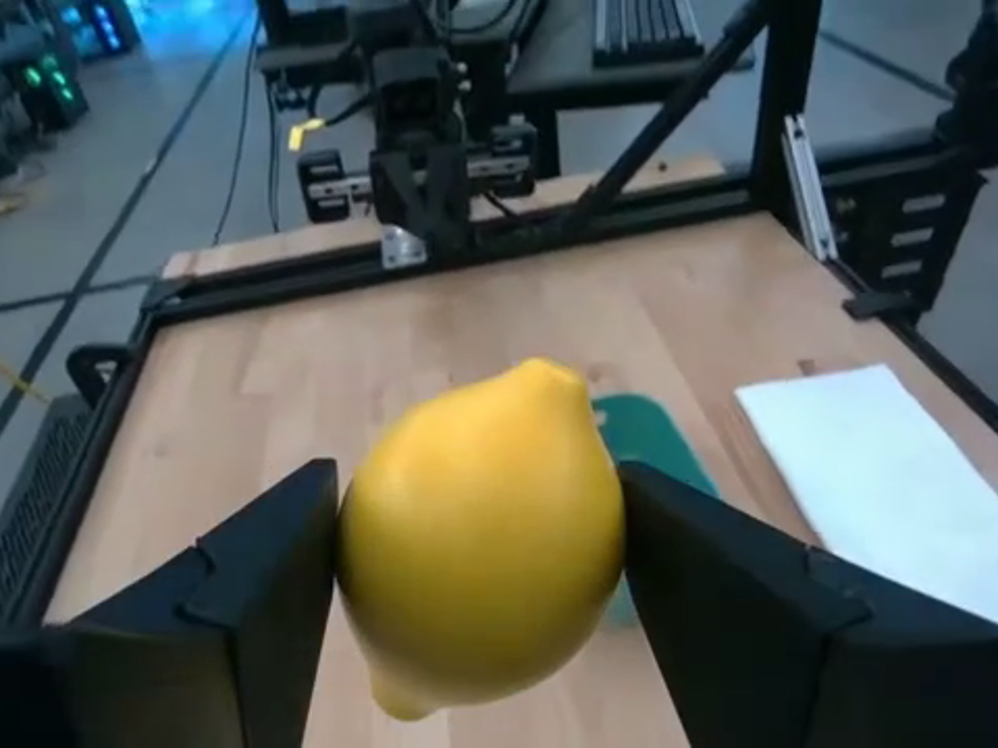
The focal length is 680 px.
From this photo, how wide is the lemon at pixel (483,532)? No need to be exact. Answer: approx. 4 centimetres
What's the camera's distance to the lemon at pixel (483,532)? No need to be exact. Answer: approx. 8 centimetres
